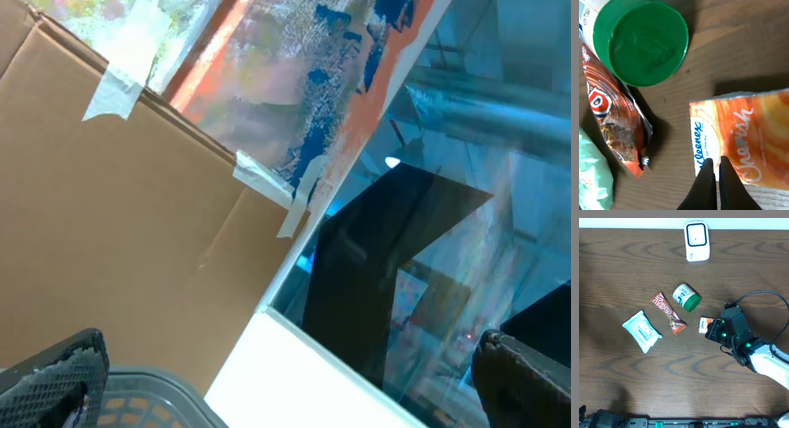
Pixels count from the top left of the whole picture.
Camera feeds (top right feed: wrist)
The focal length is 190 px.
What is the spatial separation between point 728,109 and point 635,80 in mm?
79

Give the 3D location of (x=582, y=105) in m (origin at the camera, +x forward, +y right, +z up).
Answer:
(0.310, -0.150, -0.001)

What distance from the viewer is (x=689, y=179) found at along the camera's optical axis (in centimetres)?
16.6

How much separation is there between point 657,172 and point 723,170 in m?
0.130

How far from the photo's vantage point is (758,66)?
0.125 meters

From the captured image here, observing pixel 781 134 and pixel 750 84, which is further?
pixel 750 84

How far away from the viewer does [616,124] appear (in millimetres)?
193

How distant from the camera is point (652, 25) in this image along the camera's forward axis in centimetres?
13.3

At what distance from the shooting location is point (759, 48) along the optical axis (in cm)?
12.4

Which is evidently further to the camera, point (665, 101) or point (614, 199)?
point (614, 199)

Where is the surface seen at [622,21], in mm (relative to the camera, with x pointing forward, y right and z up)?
(122, -37, 51)

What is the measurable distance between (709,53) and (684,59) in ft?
0.085

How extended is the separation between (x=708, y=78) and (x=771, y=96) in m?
0.069

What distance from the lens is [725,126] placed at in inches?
4.22

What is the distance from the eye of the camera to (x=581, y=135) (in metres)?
0.263

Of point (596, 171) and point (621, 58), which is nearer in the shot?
point (621, 58)

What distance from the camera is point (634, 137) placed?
18.0cm
